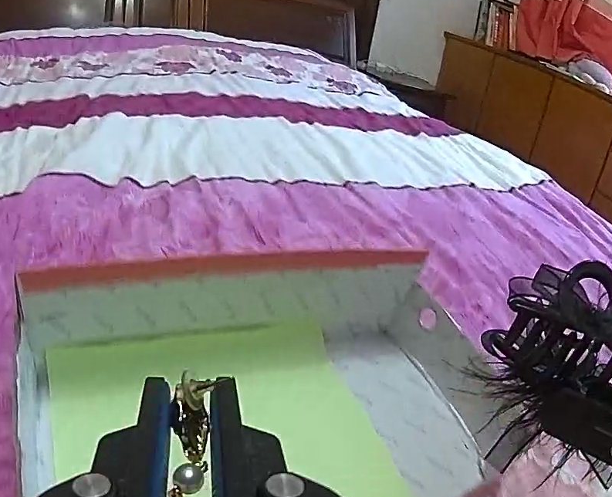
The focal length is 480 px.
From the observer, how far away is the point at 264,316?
309mm

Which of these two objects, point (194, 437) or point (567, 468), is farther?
point (567, 468)

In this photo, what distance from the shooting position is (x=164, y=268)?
9.84 inches

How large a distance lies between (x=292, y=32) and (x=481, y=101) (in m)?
0.964

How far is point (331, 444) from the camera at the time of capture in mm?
272

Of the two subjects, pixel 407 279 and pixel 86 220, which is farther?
pixel 86 220

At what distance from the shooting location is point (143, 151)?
59.6 cm

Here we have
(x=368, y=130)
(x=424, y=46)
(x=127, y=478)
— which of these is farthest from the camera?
(x=424, y=46)

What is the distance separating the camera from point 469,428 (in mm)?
305

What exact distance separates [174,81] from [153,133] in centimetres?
43.9

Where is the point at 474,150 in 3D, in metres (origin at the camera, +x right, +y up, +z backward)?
(0.405, 0.229, -1.057)

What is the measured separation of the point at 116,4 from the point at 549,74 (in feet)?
5.850

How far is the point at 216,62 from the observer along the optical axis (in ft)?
4.049

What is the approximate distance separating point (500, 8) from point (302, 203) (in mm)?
2341

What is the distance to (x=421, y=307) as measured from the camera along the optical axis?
35.0 cm

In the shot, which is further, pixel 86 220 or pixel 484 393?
pixel 86 220

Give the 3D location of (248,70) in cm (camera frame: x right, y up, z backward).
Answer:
(-14.5, 50.5, -127.4)

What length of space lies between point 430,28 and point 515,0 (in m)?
0.617

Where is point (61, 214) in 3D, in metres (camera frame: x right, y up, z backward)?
(-0.230, 0.036, -0.407)

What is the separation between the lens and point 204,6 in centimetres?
167.8

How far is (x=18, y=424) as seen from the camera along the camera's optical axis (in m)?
0.175

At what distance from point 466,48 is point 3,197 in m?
2.323

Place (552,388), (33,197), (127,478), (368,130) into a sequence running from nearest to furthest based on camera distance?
(127,478), (552,388), (33,197), (368,130)
